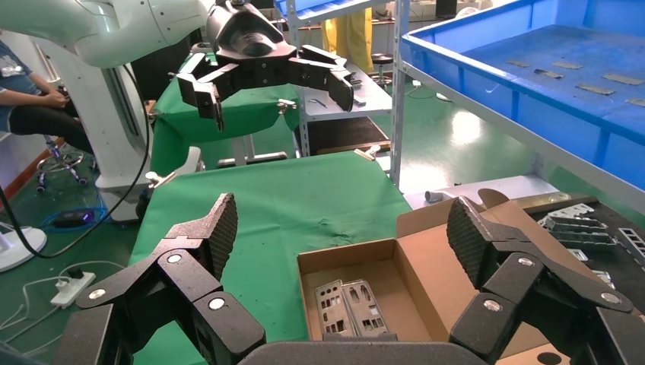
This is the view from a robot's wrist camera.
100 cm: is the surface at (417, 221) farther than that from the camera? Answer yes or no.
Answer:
no
